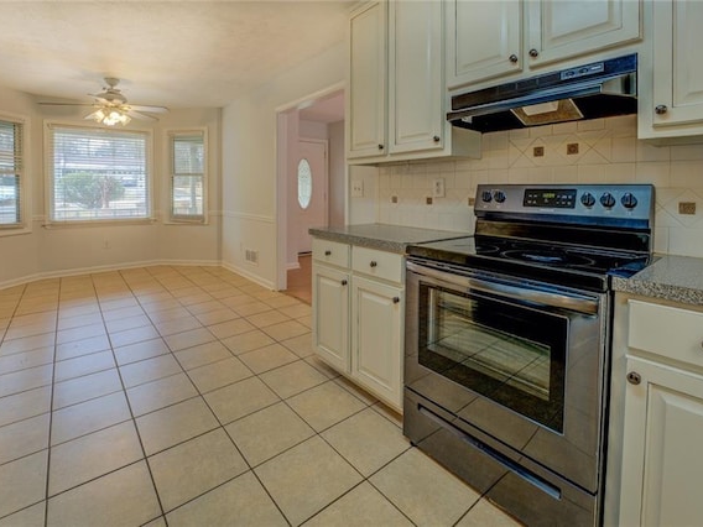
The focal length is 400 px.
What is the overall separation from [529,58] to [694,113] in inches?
25.0

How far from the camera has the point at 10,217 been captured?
478 cm

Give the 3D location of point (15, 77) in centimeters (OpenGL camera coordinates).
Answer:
(-367, 203, -422)

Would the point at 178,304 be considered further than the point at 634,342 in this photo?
Yes

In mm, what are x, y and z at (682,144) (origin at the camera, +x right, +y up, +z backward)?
(1223, 442, -1509)

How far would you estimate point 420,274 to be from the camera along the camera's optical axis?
176 centimetres

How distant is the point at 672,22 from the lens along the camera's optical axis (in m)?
1.30

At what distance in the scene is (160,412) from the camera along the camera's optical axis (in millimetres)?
2103

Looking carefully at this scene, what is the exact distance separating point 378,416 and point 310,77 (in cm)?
310

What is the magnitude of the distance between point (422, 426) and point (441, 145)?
1.35 m

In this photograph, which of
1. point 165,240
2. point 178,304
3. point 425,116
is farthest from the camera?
point 165,240

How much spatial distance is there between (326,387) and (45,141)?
529 centimetres

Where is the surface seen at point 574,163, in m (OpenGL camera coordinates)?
(0.99, 0.44, -1.79)

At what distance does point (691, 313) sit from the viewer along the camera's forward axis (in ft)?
3.44

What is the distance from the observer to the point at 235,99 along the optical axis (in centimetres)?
534

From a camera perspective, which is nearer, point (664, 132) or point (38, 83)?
point (664, 132)

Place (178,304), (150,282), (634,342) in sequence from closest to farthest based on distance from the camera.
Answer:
(634,342), (178,304), (150,282)

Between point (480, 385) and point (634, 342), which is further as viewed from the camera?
point (480, 385)

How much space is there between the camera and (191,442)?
6.10 ft

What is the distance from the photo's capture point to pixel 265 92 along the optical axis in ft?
15.2

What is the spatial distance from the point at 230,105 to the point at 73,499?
519 centimetres

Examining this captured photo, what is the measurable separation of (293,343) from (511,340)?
6.44 ft

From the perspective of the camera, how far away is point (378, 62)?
7.56ft
